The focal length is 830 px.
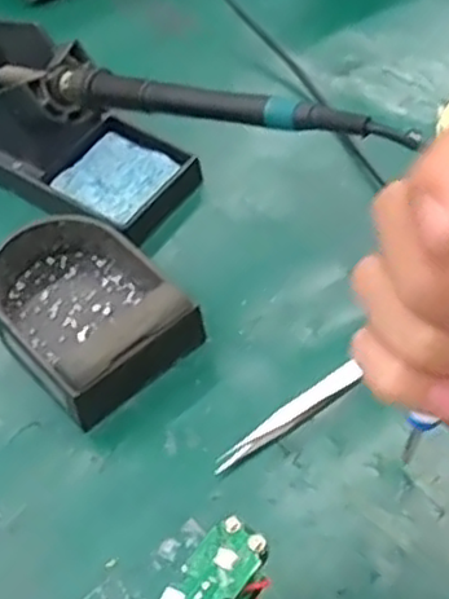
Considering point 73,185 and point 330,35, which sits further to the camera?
point 330,35

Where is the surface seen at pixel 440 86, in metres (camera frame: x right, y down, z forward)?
(0.138, -0.136, 0.522)

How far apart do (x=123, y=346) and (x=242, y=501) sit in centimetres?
8.7

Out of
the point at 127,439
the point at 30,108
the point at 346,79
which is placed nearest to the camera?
the point at 127,439

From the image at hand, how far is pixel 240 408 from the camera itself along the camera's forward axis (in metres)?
0.392

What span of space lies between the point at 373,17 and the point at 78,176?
0.823 feet

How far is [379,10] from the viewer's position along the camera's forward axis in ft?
1.905

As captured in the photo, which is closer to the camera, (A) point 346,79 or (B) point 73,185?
(B) point 73,185

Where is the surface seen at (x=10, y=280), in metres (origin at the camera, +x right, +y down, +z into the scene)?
(-0.109, -0.010, 0.428)

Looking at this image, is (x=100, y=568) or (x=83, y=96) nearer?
(x=100, y=568)

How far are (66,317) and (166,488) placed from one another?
0.343 feet

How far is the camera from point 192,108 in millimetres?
381

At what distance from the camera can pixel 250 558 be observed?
0.262m

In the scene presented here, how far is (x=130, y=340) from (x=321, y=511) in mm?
115

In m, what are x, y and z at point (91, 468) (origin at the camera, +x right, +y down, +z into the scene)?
(-0.060, 0.077, 0.379)

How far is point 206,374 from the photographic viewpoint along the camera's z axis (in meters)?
0.406

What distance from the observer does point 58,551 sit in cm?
35.7

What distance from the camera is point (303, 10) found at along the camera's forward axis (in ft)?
1.951

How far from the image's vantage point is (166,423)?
390mm

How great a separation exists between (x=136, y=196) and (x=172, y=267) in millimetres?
44

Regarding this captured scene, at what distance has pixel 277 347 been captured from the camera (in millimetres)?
413

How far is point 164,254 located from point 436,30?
0.260 meters

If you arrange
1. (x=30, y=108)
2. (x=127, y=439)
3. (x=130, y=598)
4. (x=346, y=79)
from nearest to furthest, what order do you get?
(x=130, y=598), (x=127, y=439), (x=30, y=108), (x=346, y=79)
